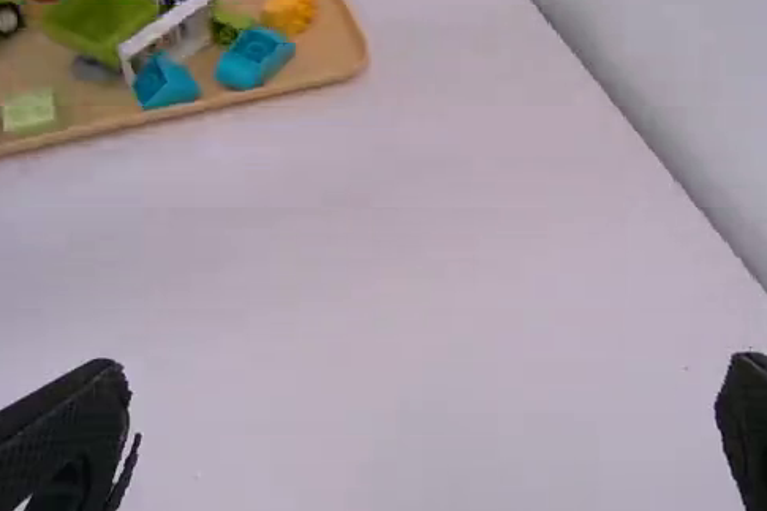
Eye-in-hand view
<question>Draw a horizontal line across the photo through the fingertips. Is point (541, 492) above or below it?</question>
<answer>below</answer>
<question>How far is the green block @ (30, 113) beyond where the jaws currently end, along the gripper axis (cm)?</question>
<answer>32.6</answer>
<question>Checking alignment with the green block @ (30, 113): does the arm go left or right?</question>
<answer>left</answer>
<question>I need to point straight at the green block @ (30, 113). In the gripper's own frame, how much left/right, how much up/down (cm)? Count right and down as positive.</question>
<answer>[-27.4, 8.1]</answer>
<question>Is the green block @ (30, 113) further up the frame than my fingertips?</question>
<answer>yes</answer>
